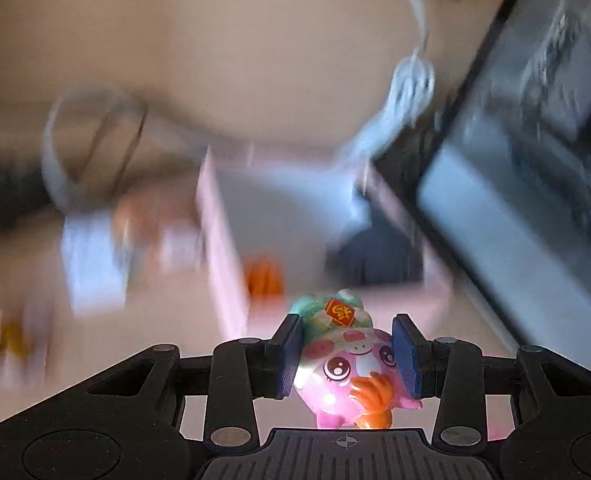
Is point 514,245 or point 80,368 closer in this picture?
point 80,368

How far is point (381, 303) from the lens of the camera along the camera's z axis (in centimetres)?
30.1

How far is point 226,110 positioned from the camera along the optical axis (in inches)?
16.31

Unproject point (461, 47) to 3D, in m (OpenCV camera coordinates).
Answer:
(0.218, -0.262, 0.447)

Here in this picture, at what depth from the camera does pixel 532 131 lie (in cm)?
36.2

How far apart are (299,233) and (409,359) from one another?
330 mm

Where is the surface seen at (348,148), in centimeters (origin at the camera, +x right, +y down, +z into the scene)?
(6.8, -12.0, 49.9)

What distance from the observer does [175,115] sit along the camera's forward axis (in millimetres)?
395

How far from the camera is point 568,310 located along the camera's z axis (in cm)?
30.8

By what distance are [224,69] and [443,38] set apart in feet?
0.921

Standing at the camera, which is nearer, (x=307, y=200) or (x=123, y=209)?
(x=123, y=209)

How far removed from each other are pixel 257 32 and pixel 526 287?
38.6 cm

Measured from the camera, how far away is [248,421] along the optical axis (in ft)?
0.224

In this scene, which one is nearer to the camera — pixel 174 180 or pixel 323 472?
pixel 323 472

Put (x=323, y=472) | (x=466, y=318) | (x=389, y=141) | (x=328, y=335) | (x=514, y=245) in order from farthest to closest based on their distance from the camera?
1. (x=389, y=141)
2. (x=466, y=318)
3. (x=514, y=245)
4. (x=328, y=335)
5. (x=323, y=472)

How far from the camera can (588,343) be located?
0.285 metres

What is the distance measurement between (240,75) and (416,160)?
257mm

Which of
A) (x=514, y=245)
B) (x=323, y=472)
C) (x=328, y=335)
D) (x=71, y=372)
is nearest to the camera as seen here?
(x=323, y=472)

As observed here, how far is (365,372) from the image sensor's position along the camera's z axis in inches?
4.91

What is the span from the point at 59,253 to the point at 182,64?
0.720 feet

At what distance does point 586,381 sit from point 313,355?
0.088 m

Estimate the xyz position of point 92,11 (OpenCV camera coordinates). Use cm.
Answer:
(-19.7, -20.6, 28.0)

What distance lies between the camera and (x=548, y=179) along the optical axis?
13.68 inches
